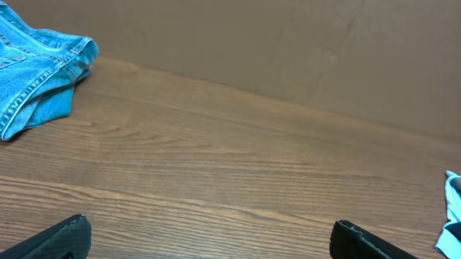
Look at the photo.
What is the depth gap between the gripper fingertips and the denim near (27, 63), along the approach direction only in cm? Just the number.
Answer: 28.3
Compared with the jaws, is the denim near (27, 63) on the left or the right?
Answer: left
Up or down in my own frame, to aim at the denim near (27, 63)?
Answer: up
